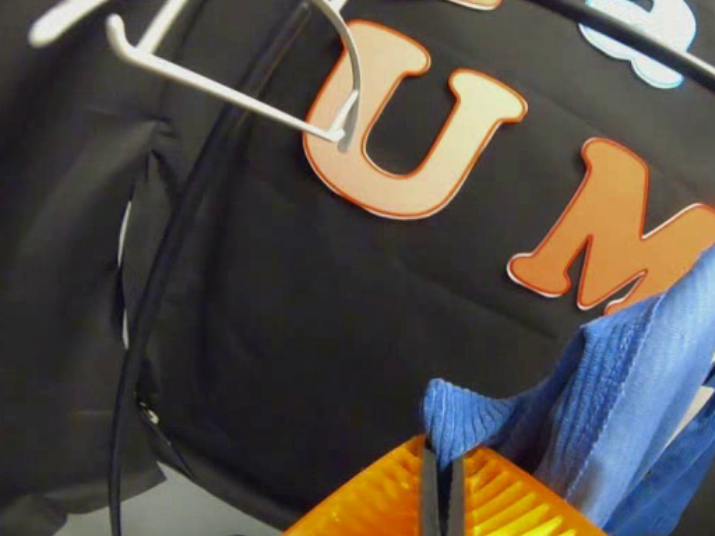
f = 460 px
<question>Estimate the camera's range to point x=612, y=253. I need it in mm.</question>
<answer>669 mm, roughly.</answer>
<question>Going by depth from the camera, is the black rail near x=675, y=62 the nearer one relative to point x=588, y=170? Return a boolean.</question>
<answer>True</answer>
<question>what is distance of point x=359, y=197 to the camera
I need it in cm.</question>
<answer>73.0 cm or so.</answer>
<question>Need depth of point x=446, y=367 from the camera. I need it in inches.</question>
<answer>Around 31.1 in.</answer>
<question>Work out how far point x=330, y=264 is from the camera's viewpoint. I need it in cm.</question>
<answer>It's about 78.6 cm away.</answer>
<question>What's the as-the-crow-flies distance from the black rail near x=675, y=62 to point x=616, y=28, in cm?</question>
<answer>Straight line: 4.5 cm.</answer>
